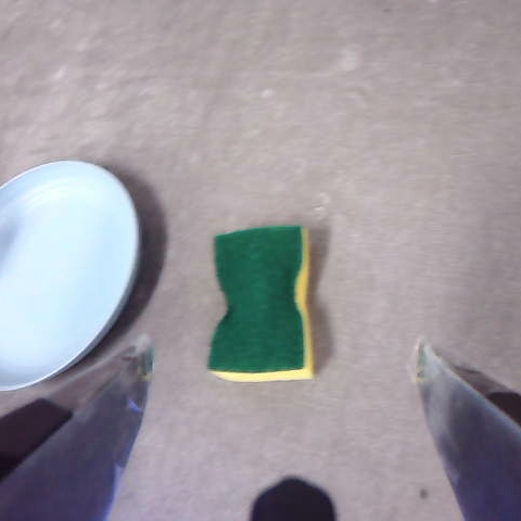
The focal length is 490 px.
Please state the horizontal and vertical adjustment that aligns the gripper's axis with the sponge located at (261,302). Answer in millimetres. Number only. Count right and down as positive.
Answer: (-16, 71)
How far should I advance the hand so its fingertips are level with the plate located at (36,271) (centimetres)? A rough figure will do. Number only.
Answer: 28
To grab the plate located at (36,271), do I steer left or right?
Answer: left
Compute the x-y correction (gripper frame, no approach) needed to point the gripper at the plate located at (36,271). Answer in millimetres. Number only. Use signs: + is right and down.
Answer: (-215, 92)
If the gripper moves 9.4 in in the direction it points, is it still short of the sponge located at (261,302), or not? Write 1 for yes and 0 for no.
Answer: 0
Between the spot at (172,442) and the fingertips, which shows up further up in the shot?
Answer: the fingertips
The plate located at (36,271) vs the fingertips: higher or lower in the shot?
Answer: higher
